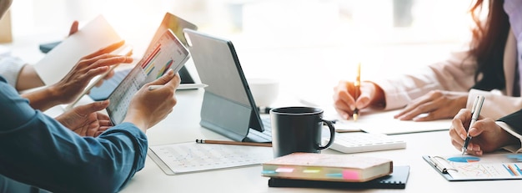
The notebook at (373, 184) — how long is it?
1. 0.7ft
2. 1.5ft
Answer: 1
How far from the notebook at (373, 184) is the pencil on table at (233, 143)?
1. 1.1ft
2. 1.7ft
Answer: 1
Farther one, the notebook at (373, 184) or the pencil on table at (233, 143)?
1. the notebook
2. the pencil on table
Answer: 2
Find the distance between the printed table document at (206, 157) and the camera.
1. 5.8ft
2. 4.1ft
Answer: 1
